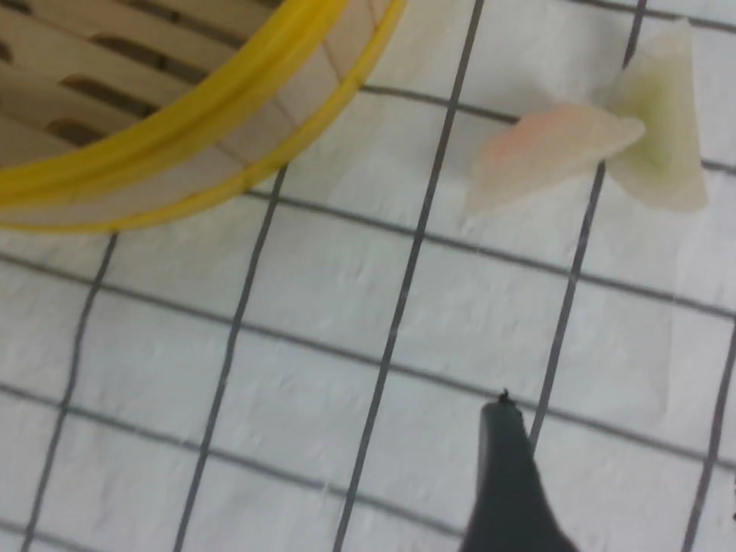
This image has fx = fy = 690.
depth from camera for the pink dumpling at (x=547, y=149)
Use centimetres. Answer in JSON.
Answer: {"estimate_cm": 19.9}
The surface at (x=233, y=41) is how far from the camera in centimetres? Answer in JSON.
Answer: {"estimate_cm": 22.2}
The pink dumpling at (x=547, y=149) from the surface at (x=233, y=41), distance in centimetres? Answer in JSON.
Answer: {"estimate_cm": 10.4}
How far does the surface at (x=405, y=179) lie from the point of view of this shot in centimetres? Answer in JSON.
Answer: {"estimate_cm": 22.2}
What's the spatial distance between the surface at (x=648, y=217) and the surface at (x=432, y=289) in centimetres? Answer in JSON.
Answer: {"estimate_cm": 6.9}
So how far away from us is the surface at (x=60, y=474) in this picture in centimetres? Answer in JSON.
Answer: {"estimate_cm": 22.5}
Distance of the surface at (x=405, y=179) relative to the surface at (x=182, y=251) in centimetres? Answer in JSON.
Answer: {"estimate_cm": 7.6}
